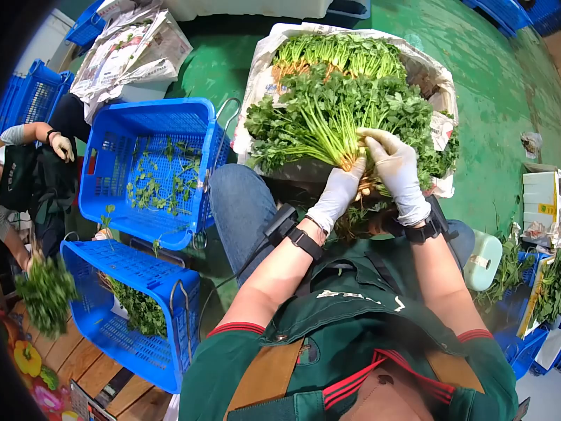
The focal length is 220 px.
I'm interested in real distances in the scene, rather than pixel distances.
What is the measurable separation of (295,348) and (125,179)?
109.4 cm

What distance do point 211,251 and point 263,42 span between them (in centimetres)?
78.6

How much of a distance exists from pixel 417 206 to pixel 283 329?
0.242 metres

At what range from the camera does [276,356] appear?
160 millimetres

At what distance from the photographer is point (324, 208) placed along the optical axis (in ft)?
1.150

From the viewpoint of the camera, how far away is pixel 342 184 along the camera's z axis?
354 mm

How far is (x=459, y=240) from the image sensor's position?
0.351 m

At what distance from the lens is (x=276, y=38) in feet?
1.522

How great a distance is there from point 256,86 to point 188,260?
2.230ft

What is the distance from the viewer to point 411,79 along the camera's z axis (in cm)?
54.9

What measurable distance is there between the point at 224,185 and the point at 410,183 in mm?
299

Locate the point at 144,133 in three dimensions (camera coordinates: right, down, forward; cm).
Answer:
(-66.8, -36.8, 84.2)

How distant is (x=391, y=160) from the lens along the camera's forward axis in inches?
10.49

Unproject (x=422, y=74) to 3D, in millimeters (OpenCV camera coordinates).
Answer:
(434, -449, 474)

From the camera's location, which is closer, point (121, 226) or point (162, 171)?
point (121, 226)

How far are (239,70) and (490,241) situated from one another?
52.06 inches

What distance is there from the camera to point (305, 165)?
0.484 m

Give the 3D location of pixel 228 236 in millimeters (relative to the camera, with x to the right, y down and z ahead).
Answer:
(-96, 47, 388)

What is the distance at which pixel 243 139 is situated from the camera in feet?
1.619
